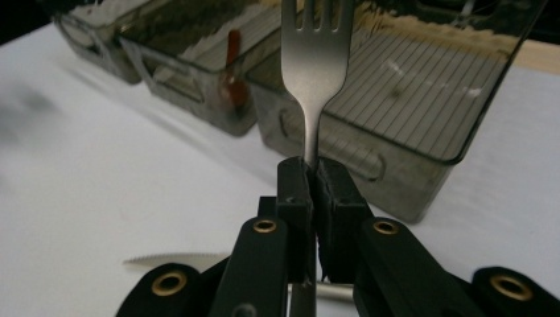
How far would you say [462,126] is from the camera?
257 millimetres

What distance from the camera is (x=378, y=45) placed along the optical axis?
1.139 feet

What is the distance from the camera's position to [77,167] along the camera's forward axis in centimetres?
28.3

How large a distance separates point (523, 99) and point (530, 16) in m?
0.088

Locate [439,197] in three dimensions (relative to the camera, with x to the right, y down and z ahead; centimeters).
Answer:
(12.2, 3.0, 21.9)

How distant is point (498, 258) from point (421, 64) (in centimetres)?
21.5

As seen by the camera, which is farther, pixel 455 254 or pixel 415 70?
pixel 415 70

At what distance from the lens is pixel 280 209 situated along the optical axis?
0.074m

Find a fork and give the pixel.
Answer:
[313, 60]

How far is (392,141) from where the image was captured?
16.1cm

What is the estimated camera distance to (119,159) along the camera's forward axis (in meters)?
0.282

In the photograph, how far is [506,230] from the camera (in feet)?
0.646

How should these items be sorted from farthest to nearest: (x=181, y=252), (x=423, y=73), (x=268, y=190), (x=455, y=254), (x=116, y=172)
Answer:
(x=423, y=73)
(x=116, y=172)
(x=268, y=190)
(x=181, y=252)
(x=455, y=254)

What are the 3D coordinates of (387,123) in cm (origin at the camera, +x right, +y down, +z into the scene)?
(10.1, -3.2, 26.8)

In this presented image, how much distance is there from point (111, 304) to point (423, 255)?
217mm

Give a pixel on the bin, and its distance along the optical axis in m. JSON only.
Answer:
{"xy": [423, 99], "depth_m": 0.283}

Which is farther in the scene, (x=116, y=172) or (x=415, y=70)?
(x=415, y=70)

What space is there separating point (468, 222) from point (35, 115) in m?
0.464

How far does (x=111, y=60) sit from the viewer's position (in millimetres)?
336
